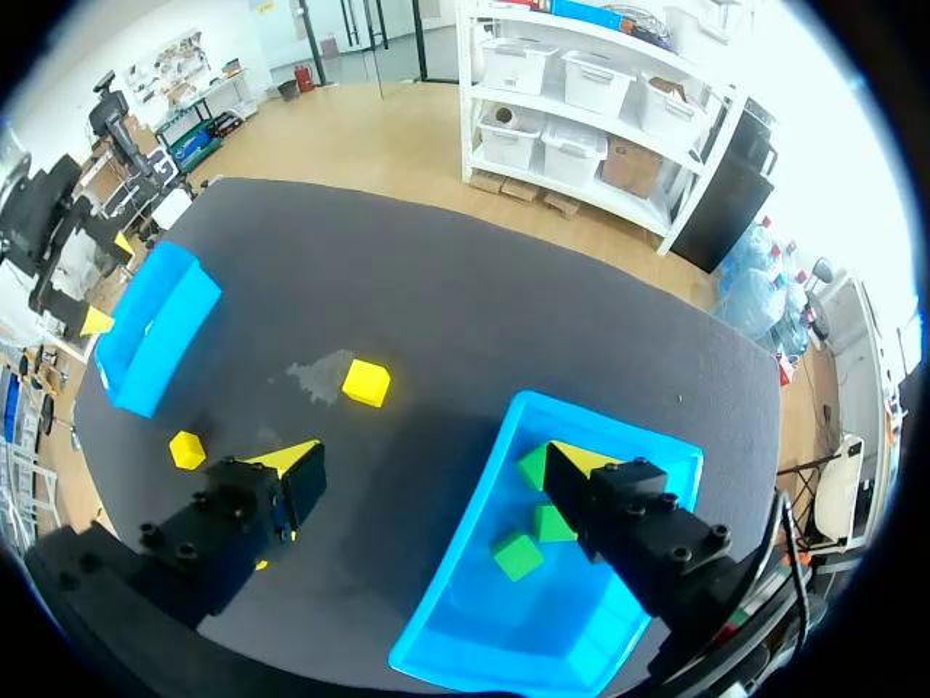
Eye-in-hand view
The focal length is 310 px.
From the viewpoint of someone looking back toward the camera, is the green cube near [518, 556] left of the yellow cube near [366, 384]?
yes
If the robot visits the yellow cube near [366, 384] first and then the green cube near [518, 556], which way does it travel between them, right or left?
right
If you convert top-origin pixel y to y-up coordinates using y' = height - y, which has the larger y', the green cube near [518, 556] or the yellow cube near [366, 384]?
the yellow cube
